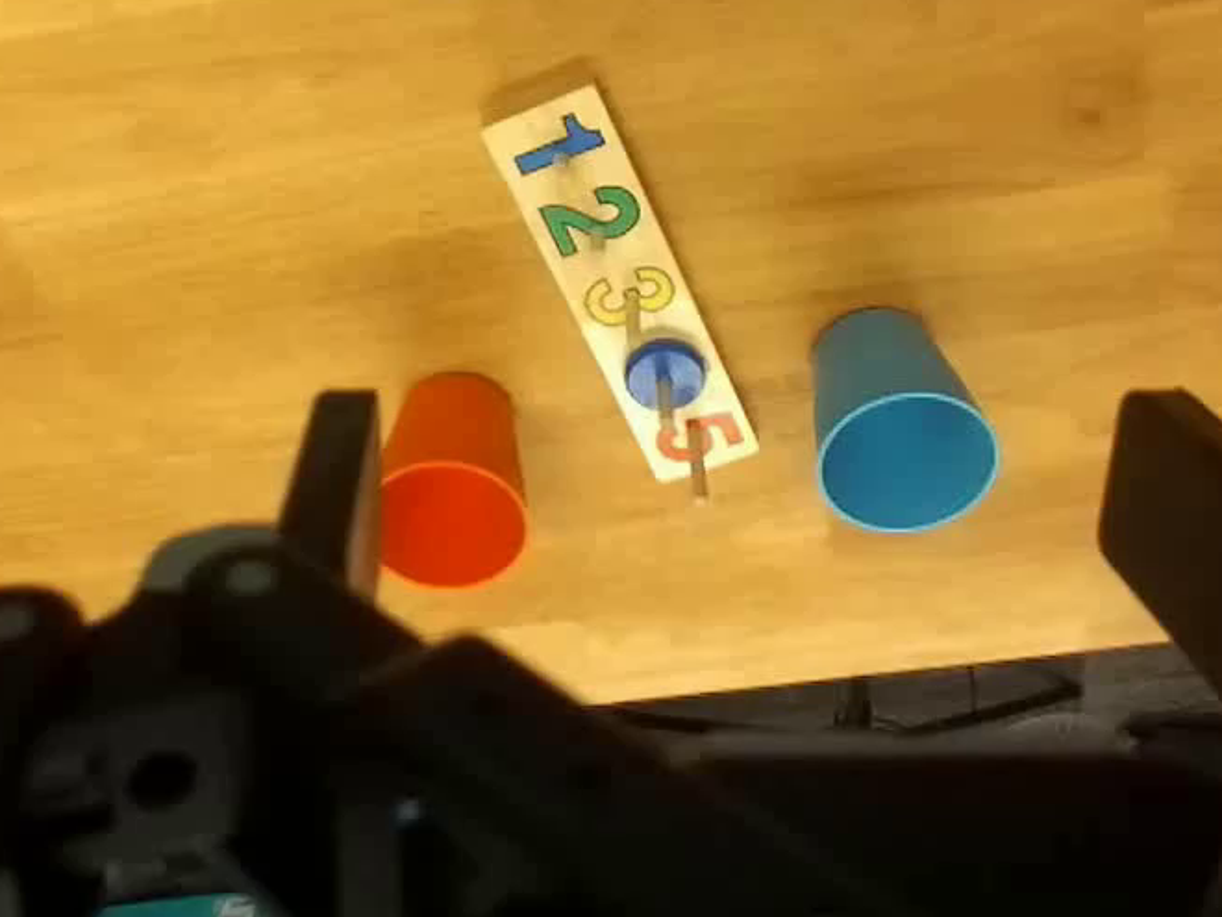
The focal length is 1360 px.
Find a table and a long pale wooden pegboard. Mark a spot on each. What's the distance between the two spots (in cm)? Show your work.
Table: at (1176, 82), depth ≈ 56.6 cm
Long pale wooden pegboard: at (610, 269), depth ≈ 61.2 cm
Difference in the image plane ≈ 24.5 cm
Depth difference = 61.2 − 56.6 = 4.6 cm
Straight-line distance = √(difference in the image plane² + depth difference²) = √(24.5² + 4.6²) = 24.9 cm
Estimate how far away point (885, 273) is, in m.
0.621
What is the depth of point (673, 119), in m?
0.585
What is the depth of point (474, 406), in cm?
64.0
